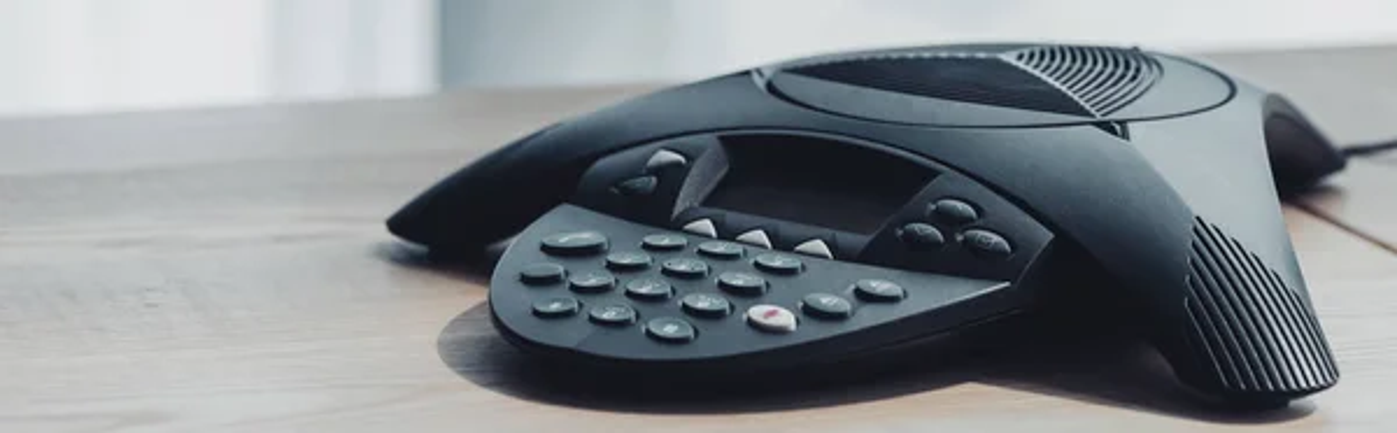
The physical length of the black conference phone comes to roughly 336 millimetres.
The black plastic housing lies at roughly 1106 millimetres from the camera.
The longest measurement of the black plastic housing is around 344 millimetres.
